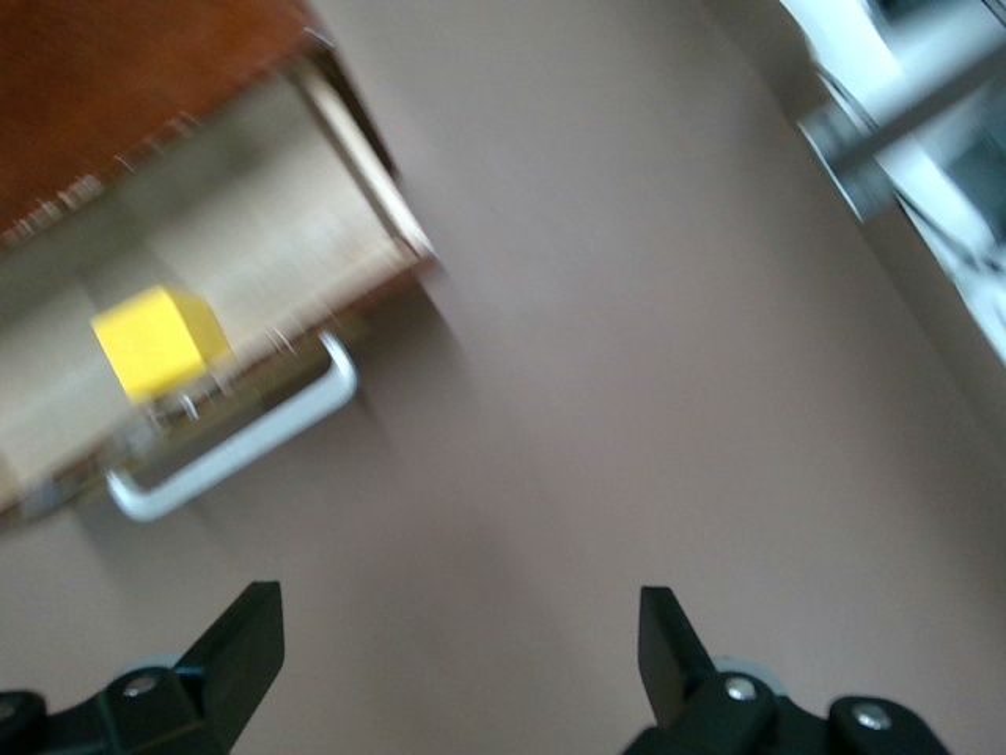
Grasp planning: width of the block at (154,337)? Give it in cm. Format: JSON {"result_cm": 7.0}
